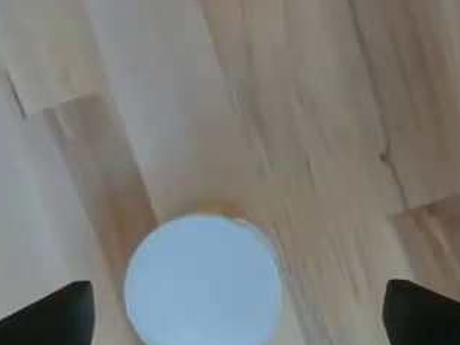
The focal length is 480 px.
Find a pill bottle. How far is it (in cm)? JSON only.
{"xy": [204, 292], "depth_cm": 13.5}
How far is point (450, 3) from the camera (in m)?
0.18
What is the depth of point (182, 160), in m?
0.20
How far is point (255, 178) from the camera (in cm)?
19.5
